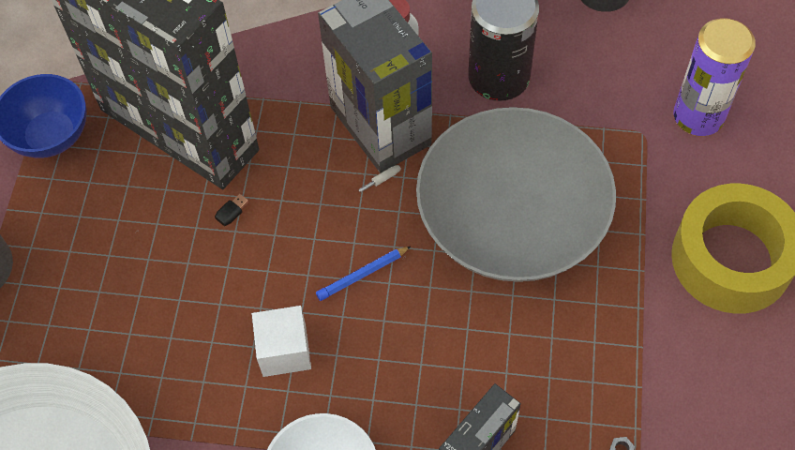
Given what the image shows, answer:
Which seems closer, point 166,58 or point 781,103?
point 166,58

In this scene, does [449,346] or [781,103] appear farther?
[781,103]

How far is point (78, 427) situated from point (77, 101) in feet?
1.148

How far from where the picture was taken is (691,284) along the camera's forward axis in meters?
1.090

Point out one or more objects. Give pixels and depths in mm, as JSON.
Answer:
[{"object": "bowl", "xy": [516, 194], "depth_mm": 1153}, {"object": "block", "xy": [281, 341], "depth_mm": 1039}]

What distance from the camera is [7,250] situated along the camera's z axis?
3.691ft

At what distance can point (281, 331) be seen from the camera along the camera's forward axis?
1.044m

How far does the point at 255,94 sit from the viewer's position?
122.6 centimetres

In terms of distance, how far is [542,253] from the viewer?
1119mm

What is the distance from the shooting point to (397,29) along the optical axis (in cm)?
106.1

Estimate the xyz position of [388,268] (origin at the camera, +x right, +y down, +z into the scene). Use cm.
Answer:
(-0.9, 4.3, 112.2)

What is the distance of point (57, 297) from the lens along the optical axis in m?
1.116

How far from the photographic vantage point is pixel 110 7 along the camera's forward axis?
98.2cm

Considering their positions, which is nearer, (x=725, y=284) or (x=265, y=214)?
(x=725, y=284)

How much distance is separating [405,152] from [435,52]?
0.141 m

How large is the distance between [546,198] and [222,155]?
0.324 meters

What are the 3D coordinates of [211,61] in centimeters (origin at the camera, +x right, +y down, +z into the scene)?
(-16.5, -14.5, 101.5)

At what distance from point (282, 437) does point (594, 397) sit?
0.941ft
